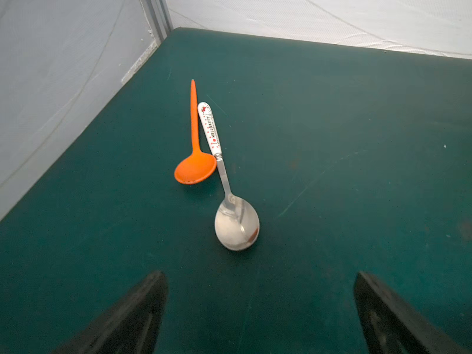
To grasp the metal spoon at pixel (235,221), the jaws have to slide left.
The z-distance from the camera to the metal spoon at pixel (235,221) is 15 centimeters.
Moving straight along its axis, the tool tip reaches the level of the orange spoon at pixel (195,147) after 14 centimeters.
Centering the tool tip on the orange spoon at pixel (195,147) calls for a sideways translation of 7 centimeters left.
